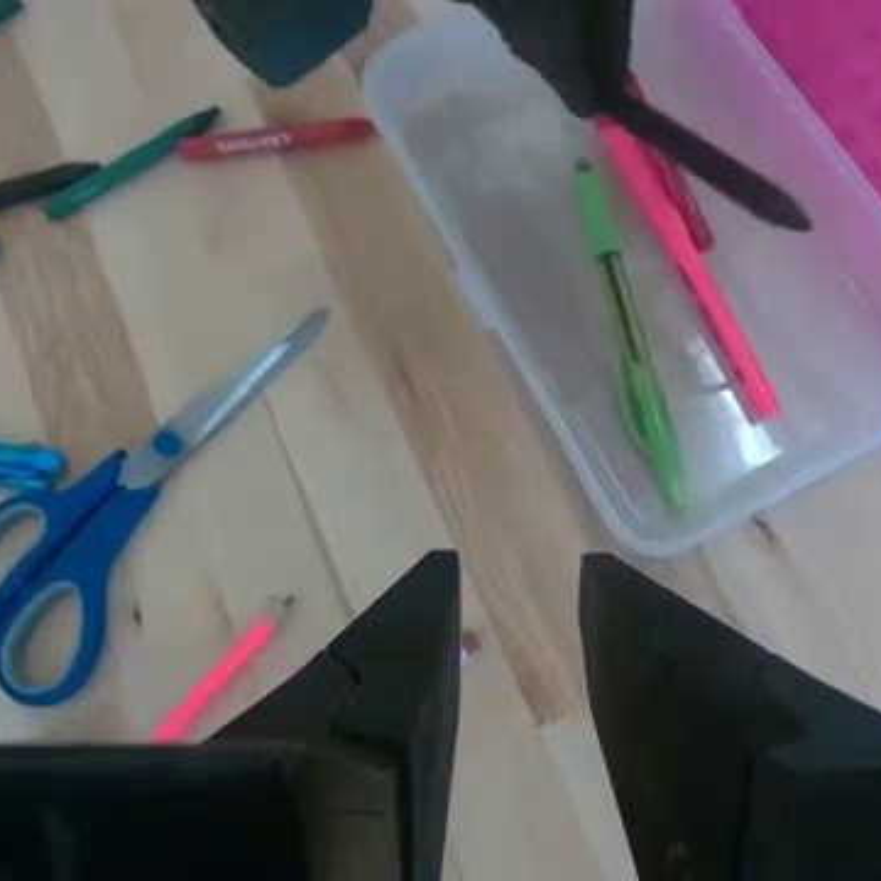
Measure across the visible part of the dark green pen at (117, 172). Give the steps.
Physical span ≈ 8.6 cm
Endpoints: (47, 215), (218, 111)
Span in pixels = √((218 - 47)² + (215 - 111)²) = 200 px
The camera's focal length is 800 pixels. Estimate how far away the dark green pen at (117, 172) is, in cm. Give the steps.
Distance from the camera = focal length × physical span / span in pixels = 800 × 8.6 / 200 = 34.4 cm
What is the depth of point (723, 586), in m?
0.278
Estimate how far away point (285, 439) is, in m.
0.309
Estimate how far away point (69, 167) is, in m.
0.342
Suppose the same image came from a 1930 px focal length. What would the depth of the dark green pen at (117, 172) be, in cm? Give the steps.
Distance from the camera = focal length × physical span / span in pixels = 1930 × 8.6 / 200 = 83.0 cm
